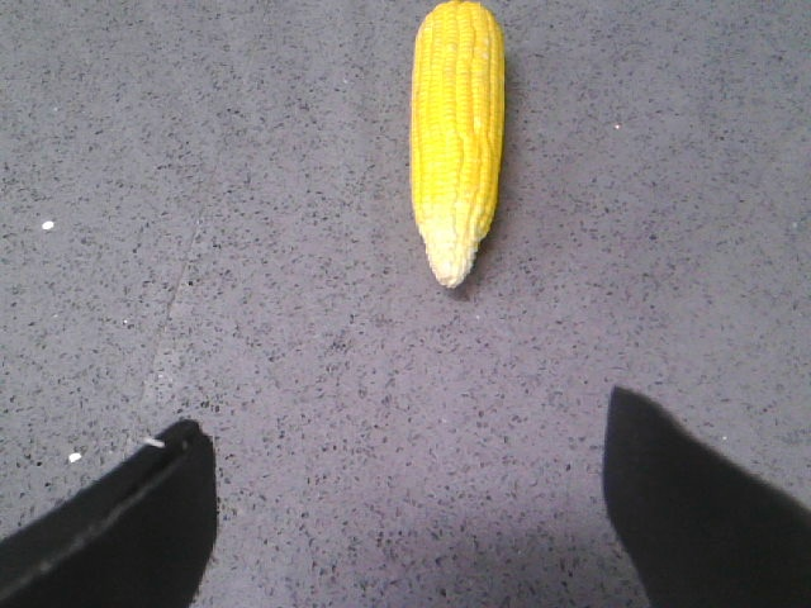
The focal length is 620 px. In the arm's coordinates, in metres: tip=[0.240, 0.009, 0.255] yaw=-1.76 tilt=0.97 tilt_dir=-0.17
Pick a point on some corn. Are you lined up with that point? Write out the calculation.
Corn: pixel (458, 85)
Spot straight below the gripper: (432, 595)
Error right in the image ≈ 0.024 m
Error up in the image ≈ 0.228 m
Image right, in the arm's axes = (cos(yaw), sin(yaw)) = (cos(-1.76), sin(-1.76)) = (-0.188, -0.982)
Image up, in the arm's axes = (-sin(yaw), cos(yaw)) = (0.982, -0.188)
Move = error right × image right + error up × image up = 0.024 × (-0.188, -0.982) + 0.228 × (0.982, -0.188) = (0.219, -0.066) m
Goal = tip + move = (0.240, 0.009) + (0.219, -0.066) = (0.459, -0.057) m
Distance to move = √(0.219² + (-0.066)²) = 0.229 m
Lined up (within 0.02 m)? 0.229 ≥ 0.02, so no
